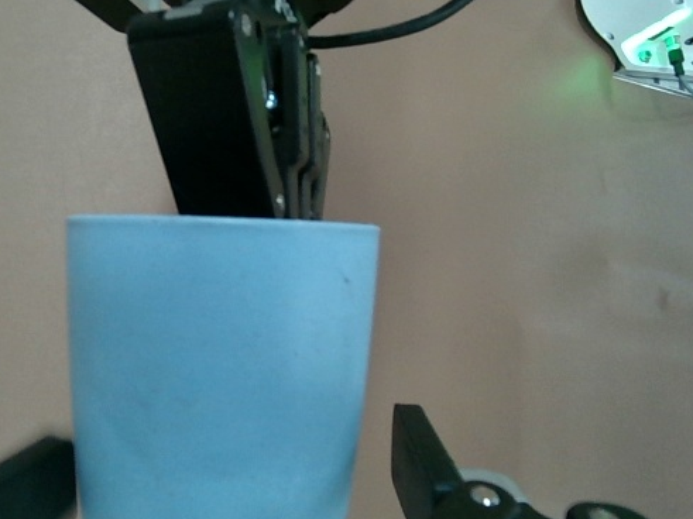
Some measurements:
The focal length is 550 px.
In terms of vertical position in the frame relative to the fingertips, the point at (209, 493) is further down.
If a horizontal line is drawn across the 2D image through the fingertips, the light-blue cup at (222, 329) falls above it.
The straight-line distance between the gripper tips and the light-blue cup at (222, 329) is 7.0 cm.
